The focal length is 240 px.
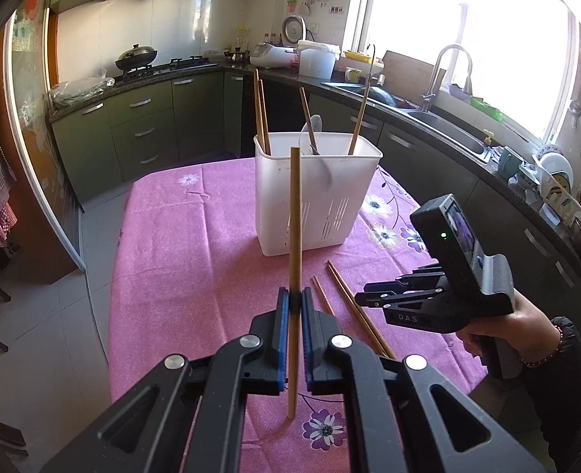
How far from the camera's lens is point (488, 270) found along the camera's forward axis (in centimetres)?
16.9

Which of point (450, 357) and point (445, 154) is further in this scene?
point (445, 154)

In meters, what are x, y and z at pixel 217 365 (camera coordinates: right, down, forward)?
(-0.023, 0.042, 0.067)

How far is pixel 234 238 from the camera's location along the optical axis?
355 millimetres

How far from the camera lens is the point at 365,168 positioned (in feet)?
0.863

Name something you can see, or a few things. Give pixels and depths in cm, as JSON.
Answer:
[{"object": "holder", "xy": [315, 199], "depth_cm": 27.8}]

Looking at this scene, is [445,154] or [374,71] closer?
[445,154]

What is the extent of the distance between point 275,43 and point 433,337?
207.6cm

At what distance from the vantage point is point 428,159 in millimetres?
703

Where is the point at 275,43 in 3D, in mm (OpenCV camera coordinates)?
(-129, -1534, 1457)

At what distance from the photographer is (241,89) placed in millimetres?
1357

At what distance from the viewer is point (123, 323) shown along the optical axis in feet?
0.769

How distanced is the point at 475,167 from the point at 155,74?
1864 mm

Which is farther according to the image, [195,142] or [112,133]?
[195,142]

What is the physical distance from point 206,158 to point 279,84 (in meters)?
0.989

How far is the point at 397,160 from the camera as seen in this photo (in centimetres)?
80.6

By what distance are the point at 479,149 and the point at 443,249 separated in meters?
1.060

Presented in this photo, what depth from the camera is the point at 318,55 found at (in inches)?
40.31
